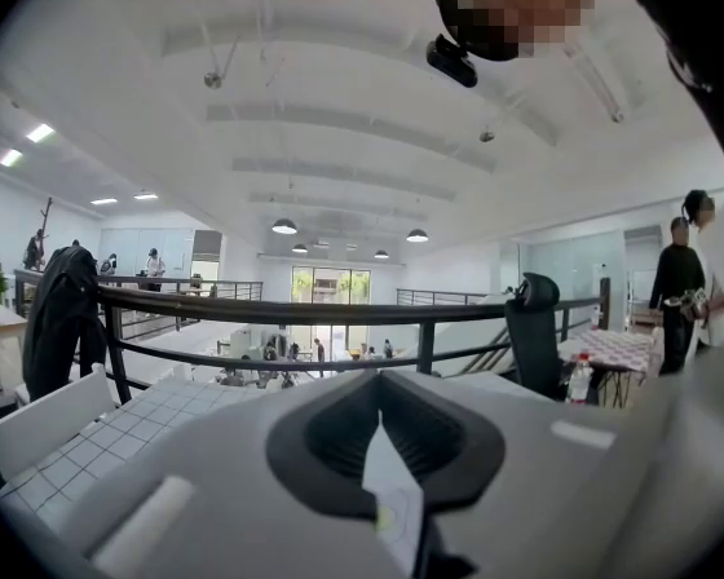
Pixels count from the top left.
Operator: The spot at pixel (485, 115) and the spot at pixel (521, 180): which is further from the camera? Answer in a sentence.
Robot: The spot at pixel (521, 180), it's more distant.
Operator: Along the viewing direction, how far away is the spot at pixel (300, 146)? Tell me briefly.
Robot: Maybe 308 centimetres.
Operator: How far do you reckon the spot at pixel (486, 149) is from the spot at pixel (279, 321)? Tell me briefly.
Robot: Best guess: 425 centimetres.
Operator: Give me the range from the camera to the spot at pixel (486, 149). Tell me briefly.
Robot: Around 268 centimetres.
